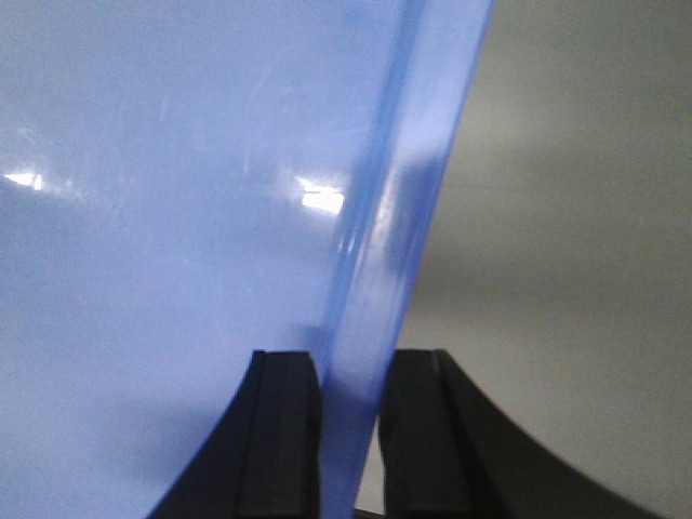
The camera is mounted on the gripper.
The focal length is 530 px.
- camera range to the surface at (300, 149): 0.15 metres
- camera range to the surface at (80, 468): 0.17 metres
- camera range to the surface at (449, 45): 0.12 metres
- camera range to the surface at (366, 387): 0.11 metres
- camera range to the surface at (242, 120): 0.15 metres
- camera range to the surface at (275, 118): 0.15 metres
